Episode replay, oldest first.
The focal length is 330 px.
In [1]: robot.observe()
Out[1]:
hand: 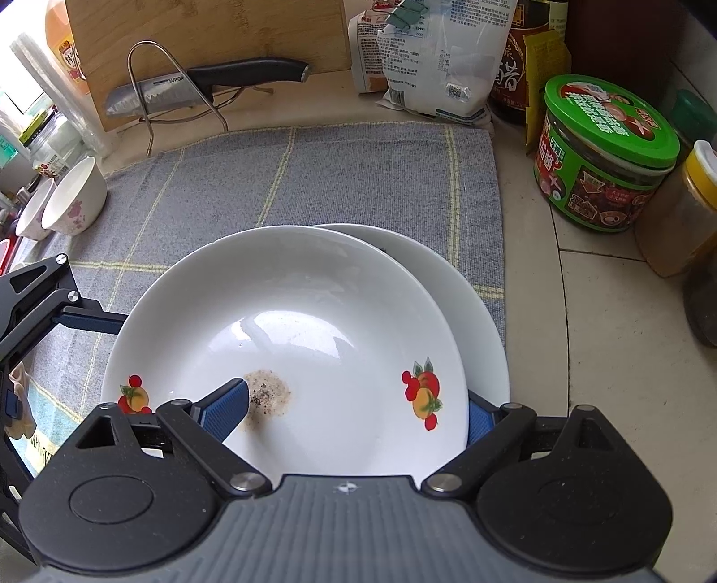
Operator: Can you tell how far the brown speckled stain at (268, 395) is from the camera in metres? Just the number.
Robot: 0.155
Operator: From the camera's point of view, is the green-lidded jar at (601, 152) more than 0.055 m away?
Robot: yes
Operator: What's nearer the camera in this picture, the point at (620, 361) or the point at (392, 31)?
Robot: point at (620, 361)
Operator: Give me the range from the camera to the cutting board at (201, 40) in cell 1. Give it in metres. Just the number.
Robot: 0.226
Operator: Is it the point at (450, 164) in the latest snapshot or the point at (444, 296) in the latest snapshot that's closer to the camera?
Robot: point at (444, 296) in the latest snapshot
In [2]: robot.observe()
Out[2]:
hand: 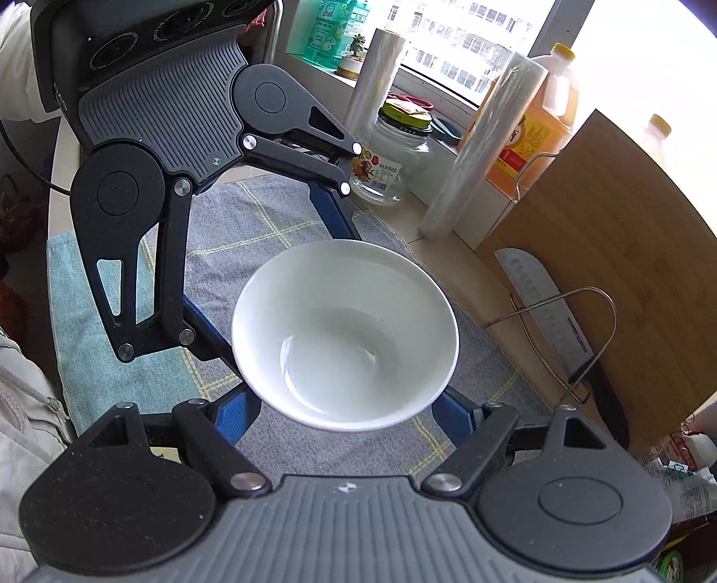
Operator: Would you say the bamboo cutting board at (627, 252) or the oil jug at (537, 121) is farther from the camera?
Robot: oil jug
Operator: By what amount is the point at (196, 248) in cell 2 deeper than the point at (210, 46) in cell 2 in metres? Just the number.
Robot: 0.232
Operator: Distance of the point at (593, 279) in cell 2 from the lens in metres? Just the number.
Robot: 0.296
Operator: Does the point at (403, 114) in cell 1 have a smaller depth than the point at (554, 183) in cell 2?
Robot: yes
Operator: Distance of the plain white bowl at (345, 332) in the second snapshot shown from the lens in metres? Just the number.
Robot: 0.172
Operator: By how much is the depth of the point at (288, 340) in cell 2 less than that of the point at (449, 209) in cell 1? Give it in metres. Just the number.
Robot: 0.054
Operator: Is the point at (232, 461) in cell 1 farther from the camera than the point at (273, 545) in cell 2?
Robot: yes
